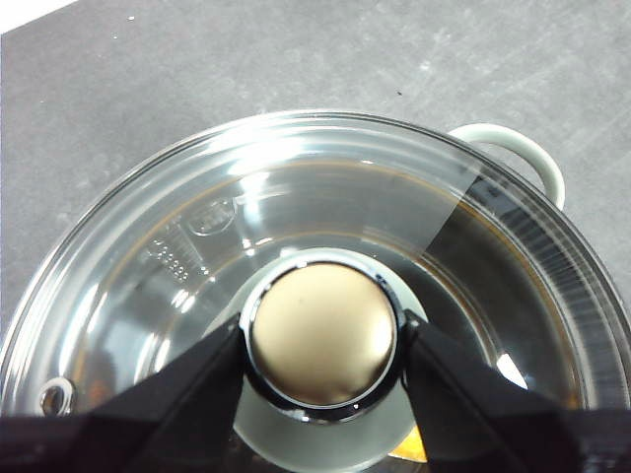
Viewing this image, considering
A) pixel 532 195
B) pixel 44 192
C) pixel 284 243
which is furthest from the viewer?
pixel 44 192

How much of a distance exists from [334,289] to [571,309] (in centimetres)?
12.3

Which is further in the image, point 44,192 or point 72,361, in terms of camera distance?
point 44,192

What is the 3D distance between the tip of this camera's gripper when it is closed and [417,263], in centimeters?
11.5

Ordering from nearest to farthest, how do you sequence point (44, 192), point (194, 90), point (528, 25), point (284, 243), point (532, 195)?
point (532, 195), point (284, 243), point (44, 192), point (194, 90), point (528, 25)

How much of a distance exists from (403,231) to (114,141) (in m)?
0.28

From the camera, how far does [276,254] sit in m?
0.23

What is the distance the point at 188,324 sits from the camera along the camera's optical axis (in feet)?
0.73

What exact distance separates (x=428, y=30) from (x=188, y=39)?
0.23 metres

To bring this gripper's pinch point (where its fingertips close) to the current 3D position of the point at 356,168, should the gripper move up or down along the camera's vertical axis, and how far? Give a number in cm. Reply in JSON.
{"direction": "up", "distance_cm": 6.0}

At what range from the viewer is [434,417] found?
0.10 meters

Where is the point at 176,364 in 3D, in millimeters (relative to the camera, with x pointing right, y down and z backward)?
(-32, 28, -98)

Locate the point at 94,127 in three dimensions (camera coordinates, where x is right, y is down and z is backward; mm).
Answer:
(-197, -94, -387)

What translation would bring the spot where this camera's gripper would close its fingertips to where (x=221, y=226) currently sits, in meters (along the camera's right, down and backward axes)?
(-0.050, -0.032, -0.088)

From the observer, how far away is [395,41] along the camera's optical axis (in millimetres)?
426

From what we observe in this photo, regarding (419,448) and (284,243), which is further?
(284,243)

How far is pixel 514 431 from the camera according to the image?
0.07m

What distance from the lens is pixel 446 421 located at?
0.299ft

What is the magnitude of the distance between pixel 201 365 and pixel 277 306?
1.13 inches

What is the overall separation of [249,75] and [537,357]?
1.092ft

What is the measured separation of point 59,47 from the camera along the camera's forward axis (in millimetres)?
427

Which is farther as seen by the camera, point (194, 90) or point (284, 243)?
point (194, 90)

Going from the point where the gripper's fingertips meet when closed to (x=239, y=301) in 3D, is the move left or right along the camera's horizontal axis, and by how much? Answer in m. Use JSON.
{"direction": "left", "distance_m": 0.029}

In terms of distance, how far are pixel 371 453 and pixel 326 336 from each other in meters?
0.04

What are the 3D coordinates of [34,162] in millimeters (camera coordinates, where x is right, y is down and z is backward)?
(-240, -63, -374)

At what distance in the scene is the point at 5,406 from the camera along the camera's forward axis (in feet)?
0.54

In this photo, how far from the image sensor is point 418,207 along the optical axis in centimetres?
22.3
